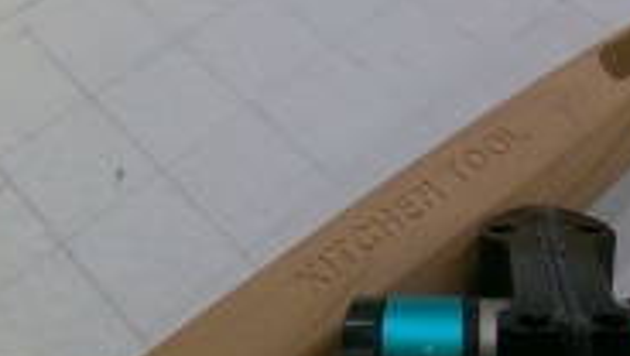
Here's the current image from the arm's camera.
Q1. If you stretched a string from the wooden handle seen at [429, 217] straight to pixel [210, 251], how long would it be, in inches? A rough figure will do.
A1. Around 2 inches

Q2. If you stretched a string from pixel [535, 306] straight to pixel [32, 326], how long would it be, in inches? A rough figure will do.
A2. Around 3 inches

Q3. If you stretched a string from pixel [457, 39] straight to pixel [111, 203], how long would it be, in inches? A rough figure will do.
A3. Around 3 inches

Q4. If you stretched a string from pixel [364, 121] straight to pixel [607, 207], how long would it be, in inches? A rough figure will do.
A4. Around 2 inches

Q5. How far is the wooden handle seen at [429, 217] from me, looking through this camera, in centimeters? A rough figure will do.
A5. Around 9 centimeters

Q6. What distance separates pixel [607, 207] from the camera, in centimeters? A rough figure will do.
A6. Around 11 centimeters

